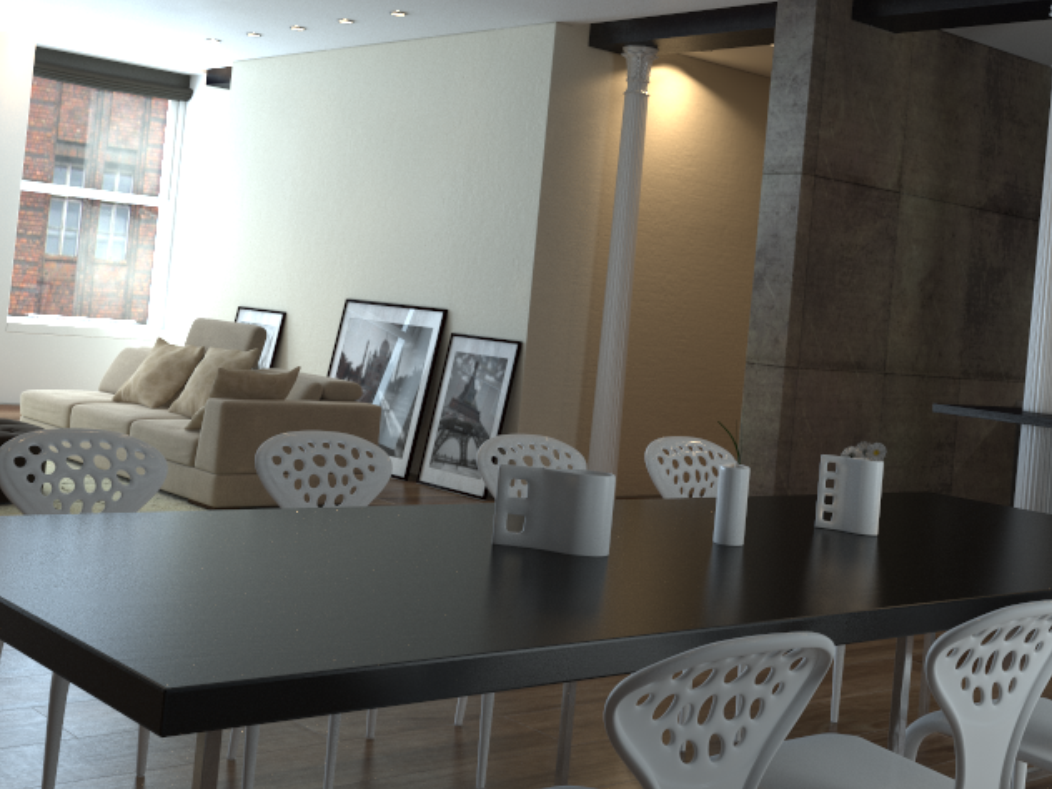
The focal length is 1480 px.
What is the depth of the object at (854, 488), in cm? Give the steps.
Endpoints: (865, 440), (865, 535)
Actual size ~ 24.2 cm
Apparent size = 535 - 440 = 95 px
Depth = focal length * actual size / apparent size = 1480 * 24.2 / 95 = 377.0 cm
